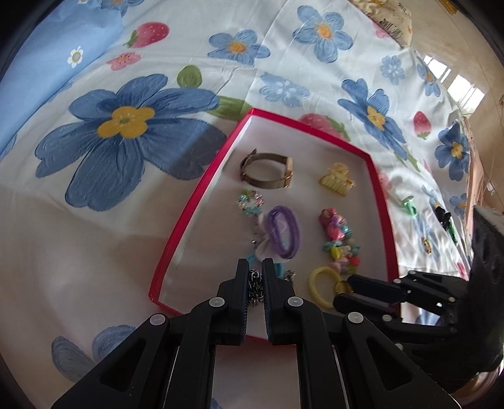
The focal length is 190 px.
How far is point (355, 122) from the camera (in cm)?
38.3
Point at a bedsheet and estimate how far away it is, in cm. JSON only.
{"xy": [100, 173], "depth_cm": 15.1}
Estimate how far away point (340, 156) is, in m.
0.29
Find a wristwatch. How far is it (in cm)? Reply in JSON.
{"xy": [284, 182], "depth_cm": 20.9}
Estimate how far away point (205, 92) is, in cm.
27.0
